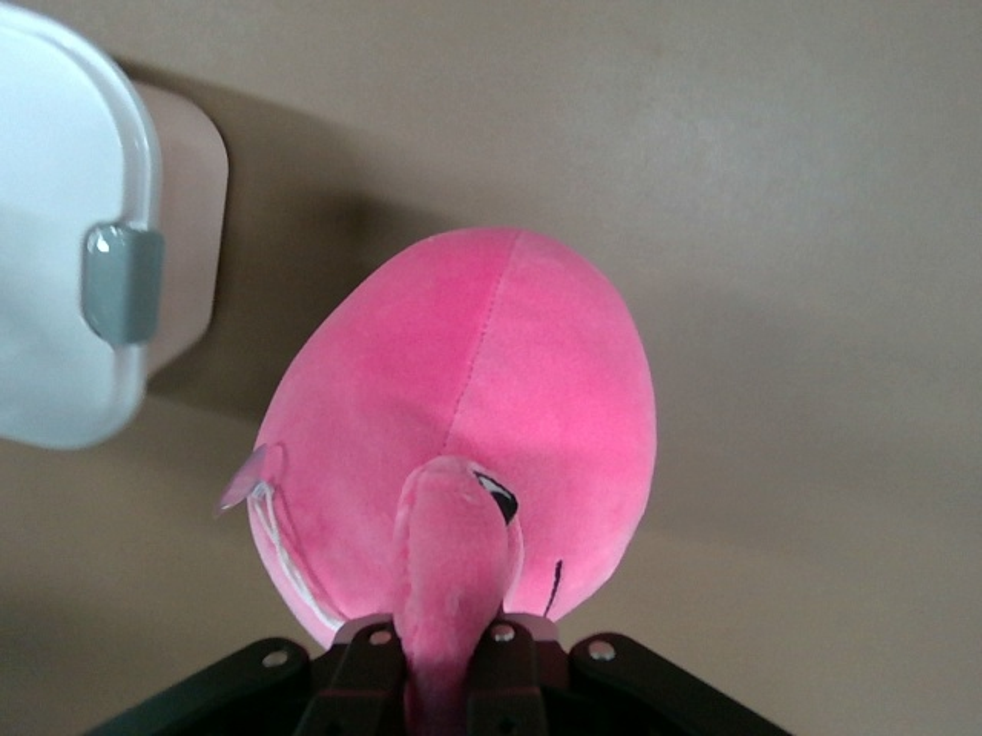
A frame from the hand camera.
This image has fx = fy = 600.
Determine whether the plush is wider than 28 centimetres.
no
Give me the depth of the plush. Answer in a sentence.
It's 14.9 centimetres away.
